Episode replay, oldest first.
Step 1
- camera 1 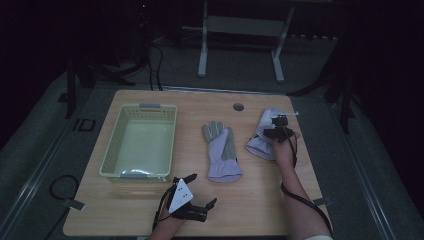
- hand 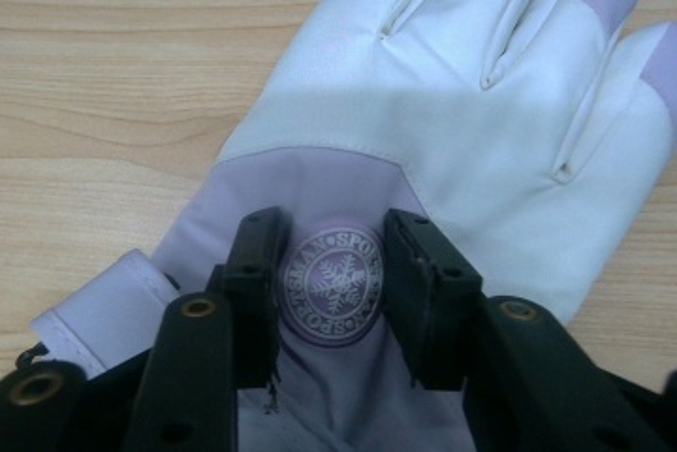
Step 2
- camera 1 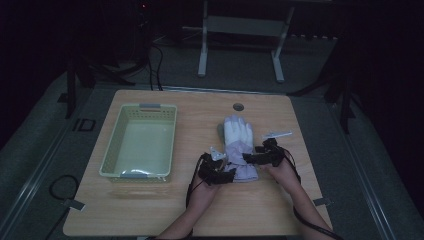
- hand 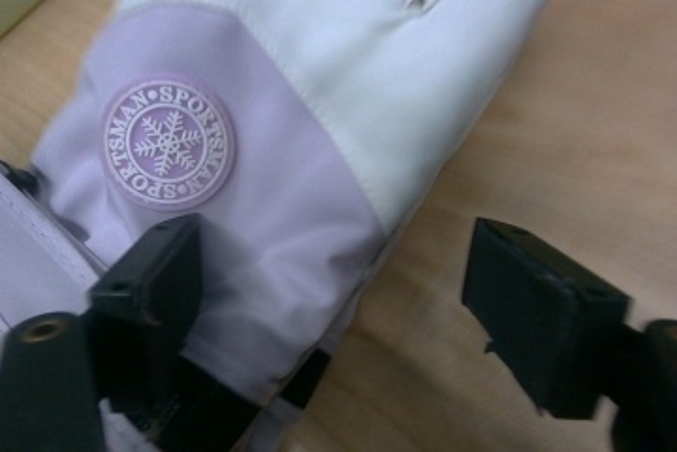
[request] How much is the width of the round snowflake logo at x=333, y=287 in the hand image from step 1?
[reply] Approximately 2.3 cm
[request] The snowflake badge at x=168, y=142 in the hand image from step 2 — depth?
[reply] Approximately 10.3 cm
